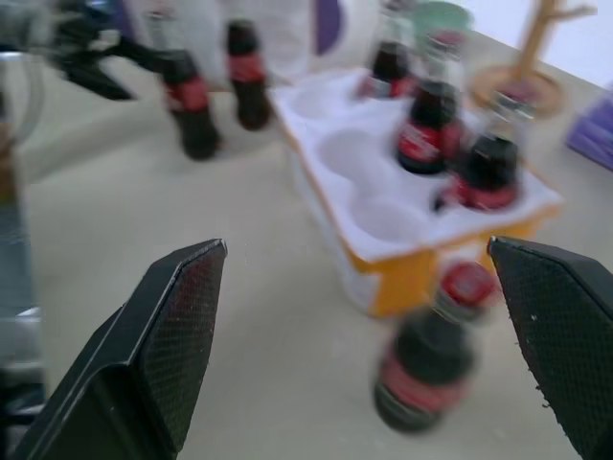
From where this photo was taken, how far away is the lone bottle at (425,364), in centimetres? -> Around 21.6 cm.
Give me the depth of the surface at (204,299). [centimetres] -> Around 8.4 cm.
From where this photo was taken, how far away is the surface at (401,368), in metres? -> Around 0.233 m.
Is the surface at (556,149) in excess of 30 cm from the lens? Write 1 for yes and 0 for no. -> 1
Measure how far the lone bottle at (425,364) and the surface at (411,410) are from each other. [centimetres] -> Around 5.4 cm.
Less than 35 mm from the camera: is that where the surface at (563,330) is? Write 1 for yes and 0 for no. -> 0
